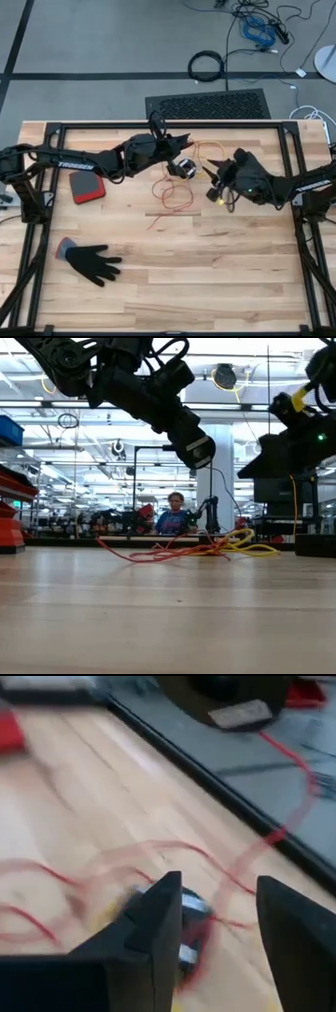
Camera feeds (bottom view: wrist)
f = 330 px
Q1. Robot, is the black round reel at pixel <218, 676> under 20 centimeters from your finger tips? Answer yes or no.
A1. yes

